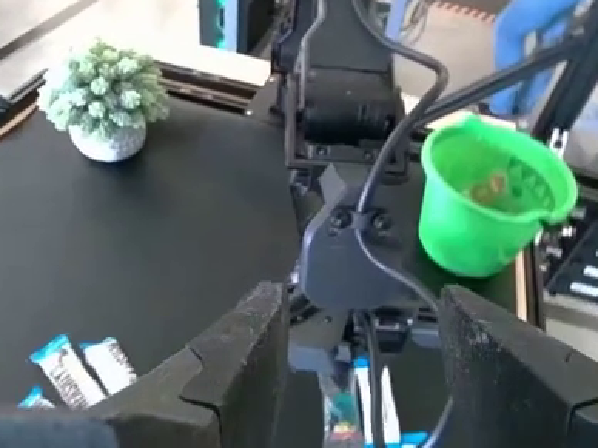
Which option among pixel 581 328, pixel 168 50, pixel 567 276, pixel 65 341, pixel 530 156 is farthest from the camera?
pixel 581 328

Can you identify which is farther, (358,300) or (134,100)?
(134,100)

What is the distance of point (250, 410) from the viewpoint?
2.76 inches

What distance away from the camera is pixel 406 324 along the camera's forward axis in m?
0.358

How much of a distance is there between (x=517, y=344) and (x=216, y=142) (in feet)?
2.219

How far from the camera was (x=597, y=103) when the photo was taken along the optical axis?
92.68 inches

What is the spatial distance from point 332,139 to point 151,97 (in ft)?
1.218

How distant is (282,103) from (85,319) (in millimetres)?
412

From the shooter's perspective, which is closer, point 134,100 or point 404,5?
point 134,100

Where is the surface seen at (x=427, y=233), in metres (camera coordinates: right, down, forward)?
(0.152, 0.011, 0.580)

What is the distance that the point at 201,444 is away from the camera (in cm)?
5.1

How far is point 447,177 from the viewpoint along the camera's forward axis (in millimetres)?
606

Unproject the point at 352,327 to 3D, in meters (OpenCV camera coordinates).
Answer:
(0.036, 0.069, 0.334)

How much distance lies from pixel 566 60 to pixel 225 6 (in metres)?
1.408

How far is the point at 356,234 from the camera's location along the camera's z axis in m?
0.276

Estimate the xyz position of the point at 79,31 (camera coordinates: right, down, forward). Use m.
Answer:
(-1.161, -1.022, 2.690)

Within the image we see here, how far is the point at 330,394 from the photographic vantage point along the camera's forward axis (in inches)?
18.41

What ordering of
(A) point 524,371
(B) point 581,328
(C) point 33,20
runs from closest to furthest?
1. (A) point 524,371
2. (B) point 581,328
3. (C) point 33,20

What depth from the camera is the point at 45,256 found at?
55.7 cm

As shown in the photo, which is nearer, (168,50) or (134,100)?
(134,100)

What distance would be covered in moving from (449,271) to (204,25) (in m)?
2.092

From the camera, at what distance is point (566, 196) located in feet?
1.688

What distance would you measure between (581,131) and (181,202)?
2498 millimetres
